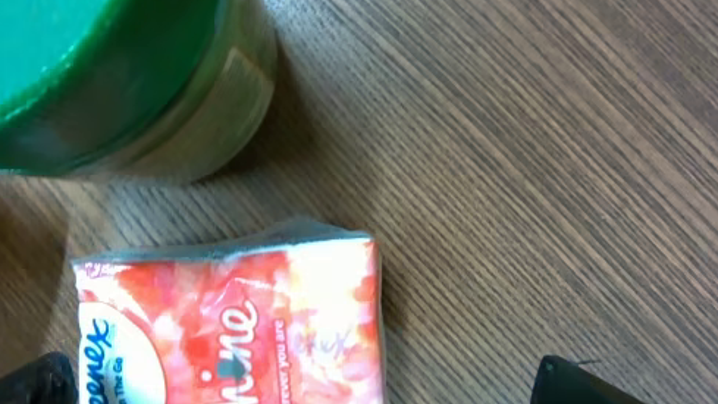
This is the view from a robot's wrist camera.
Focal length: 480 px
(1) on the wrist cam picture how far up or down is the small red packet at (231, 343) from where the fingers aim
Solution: Up by 0.4 centimetres.
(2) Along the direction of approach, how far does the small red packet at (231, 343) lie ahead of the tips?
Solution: 0.6 centimetres.
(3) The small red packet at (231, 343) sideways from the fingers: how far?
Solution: Left by 1.5 centimetres.
